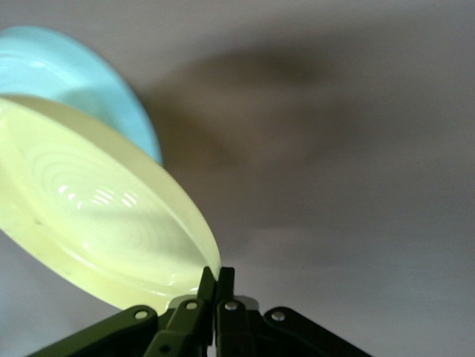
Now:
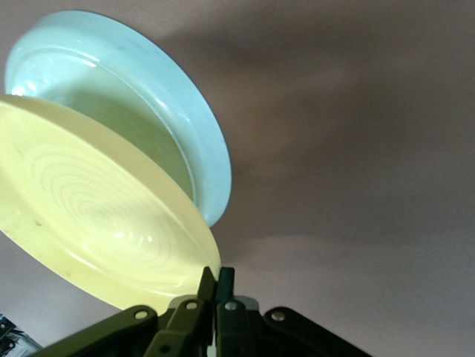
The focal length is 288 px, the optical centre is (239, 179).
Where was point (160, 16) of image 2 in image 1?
[107, 48]
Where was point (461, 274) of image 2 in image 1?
[313, 258]
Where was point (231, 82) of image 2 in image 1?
[157, 103]
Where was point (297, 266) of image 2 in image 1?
hidden
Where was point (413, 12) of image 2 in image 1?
[268, 78]
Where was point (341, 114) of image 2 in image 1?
[230, 135]
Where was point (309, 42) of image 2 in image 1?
[209, 84]
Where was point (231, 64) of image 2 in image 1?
[157, 90]
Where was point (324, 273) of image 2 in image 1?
[225, 256]
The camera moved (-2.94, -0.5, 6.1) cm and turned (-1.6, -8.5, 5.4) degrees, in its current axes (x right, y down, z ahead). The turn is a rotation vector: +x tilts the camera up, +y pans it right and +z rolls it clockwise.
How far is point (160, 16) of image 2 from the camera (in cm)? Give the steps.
In image 1: (107, 48)
Lens distortion: small
Without the rotation = (107, 48) rotated by (1.6, 8.5, -5.4) degrees = (143, 57)
Disparity in y = 57 − 16 = 41 px
Pixels from centre = 57 − 179 = -122 px
Depth = (focal length × move down − pixels from centre × move ahead) / disparity = (288 × (-0.5) − (-122) × 6.1) / 41 = (-144 − (-744.2)) / 41 = 600.2 / 41 = 14.6 cm
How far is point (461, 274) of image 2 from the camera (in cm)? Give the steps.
In image 1: (313, 258)
Lens distortion: small
Without the rotation = (313, 258) rotated by (1.6, 8.5, -5.4) degrees = (367, 244)
Disparity in x = 367 − 461 = -94 px
Pixels from centre = 367 − 239 = 128 px
Depth = (focal length × move right − pixels from centre × move ahead) / disparity = (288 × (-2.94) − 128 × 6.1) / (-94) = (-846.72 − 780.8) / (-94) = -1627.52 / (-94) = 17.3 cm
